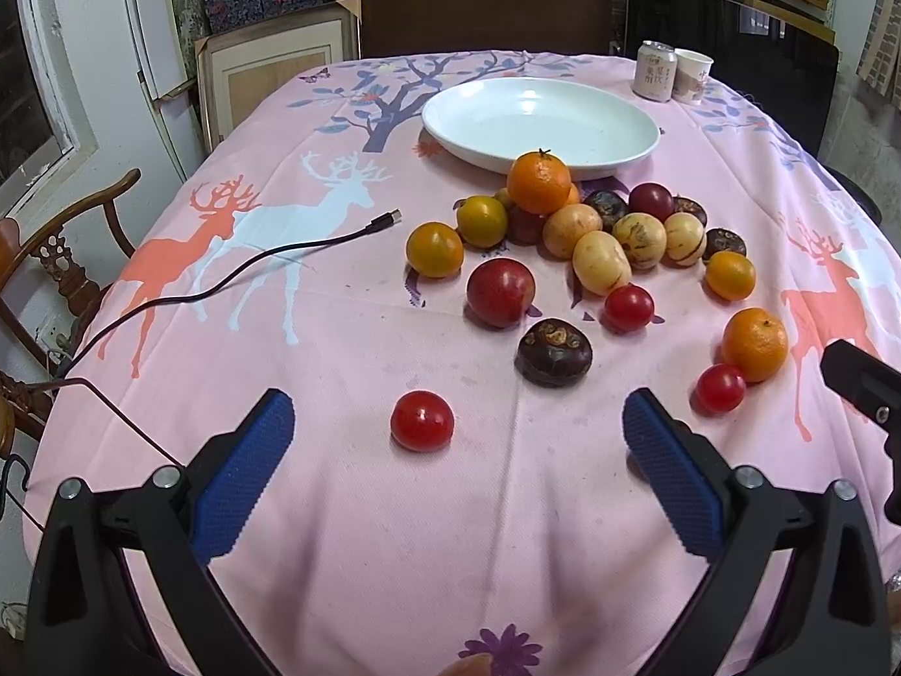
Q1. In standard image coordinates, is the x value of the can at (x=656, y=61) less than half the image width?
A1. No

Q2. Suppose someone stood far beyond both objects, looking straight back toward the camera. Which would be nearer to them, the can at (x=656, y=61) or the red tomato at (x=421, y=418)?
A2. The can

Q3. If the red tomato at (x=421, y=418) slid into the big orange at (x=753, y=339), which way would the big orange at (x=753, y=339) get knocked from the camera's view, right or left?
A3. Right

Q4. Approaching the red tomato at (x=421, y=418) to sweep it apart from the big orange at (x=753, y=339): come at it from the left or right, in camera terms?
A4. Right

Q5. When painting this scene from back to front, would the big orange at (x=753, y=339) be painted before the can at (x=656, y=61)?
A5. No

